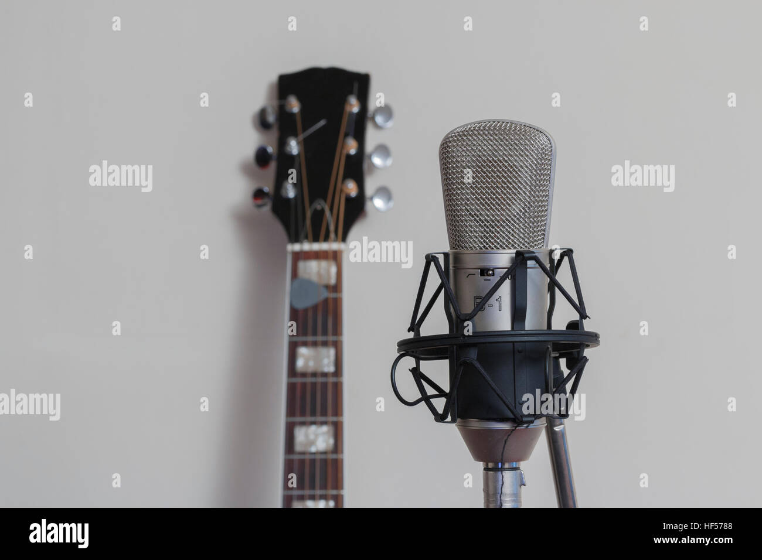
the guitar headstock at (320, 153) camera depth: 96.9 cm.
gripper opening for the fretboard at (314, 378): 4.2 cm.
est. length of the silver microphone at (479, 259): 18.9 cm.
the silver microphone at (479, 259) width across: 4.7 cm.
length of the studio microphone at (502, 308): 18.3 cm.
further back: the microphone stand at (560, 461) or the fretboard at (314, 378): The fretboard.
